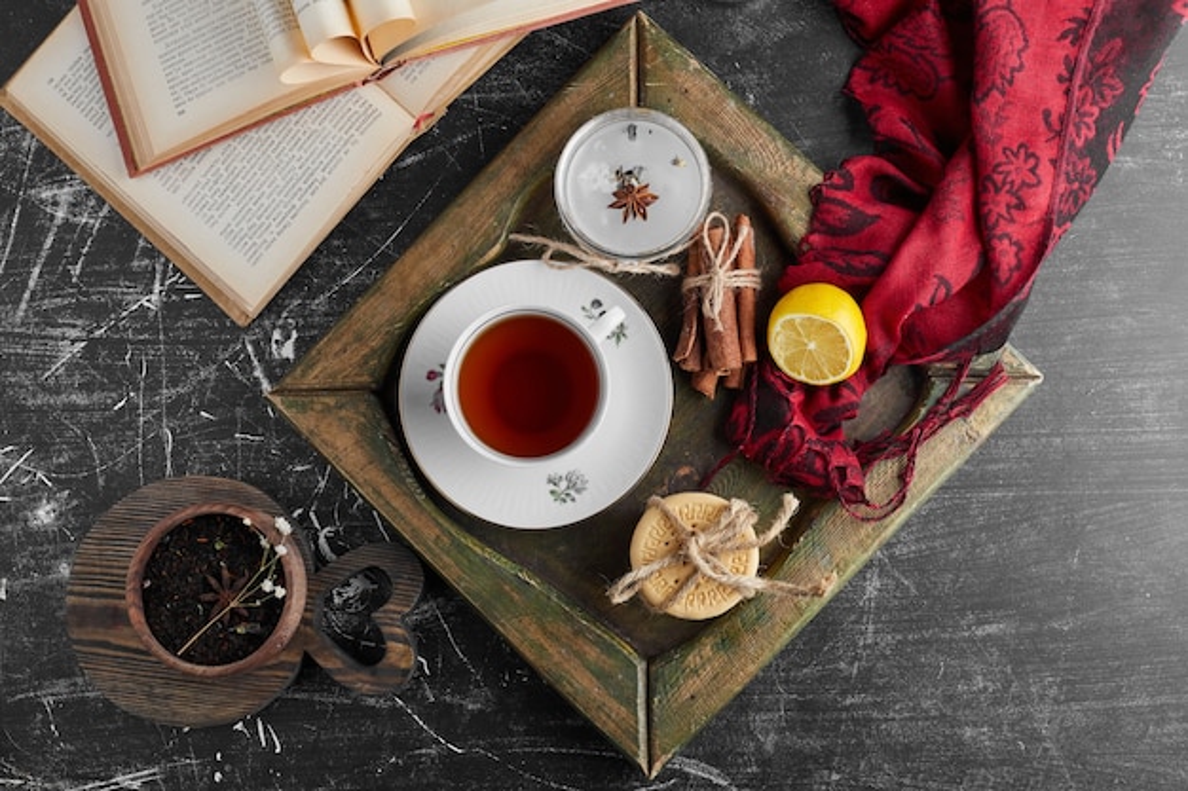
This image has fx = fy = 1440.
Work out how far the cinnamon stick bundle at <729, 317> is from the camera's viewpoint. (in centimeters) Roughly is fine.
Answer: Approximately 78 centimeters
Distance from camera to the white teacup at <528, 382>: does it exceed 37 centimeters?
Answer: Yes
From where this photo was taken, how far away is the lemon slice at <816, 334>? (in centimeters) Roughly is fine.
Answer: Approximately 77 centimeters
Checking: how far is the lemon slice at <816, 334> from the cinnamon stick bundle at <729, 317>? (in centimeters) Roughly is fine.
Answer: Approximately 5 centimeters
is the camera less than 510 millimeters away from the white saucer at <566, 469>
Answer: No
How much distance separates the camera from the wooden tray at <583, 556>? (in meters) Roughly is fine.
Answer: Approximately 0.80 meters
